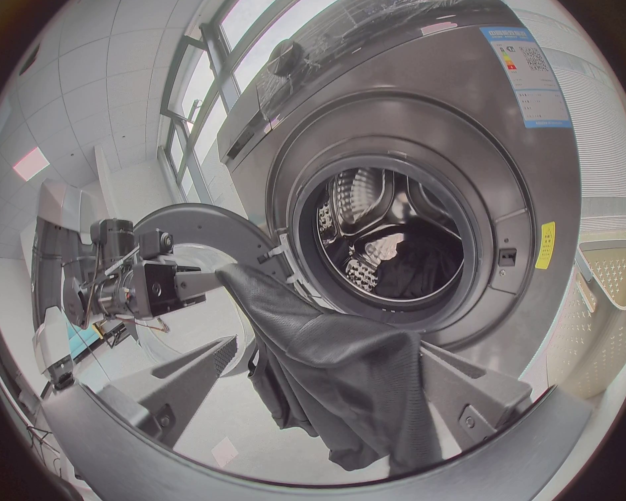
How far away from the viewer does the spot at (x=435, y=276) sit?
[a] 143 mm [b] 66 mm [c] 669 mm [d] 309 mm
d
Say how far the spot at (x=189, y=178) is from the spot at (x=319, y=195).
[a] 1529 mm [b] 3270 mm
b
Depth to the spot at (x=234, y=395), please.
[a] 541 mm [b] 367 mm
a
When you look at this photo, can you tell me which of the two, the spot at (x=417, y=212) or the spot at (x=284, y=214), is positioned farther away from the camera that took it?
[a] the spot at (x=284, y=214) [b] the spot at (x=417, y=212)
b
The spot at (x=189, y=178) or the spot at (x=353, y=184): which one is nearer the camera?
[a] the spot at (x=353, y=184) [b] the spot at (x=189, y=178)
a
